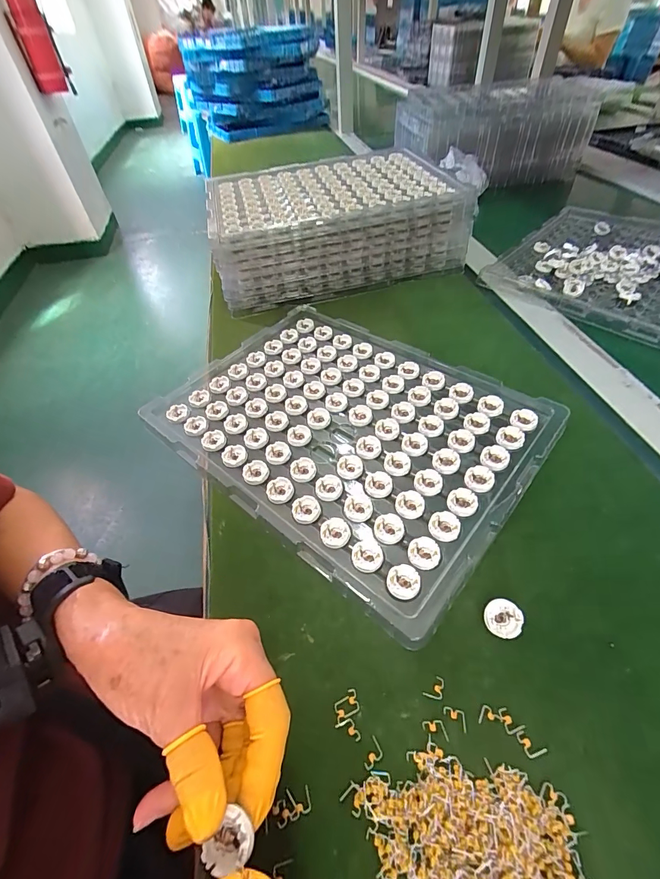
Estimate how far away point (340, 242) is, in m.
0.537
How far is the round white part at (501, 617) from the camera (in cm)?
25.3
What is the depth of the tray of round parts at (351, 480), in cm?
38.1
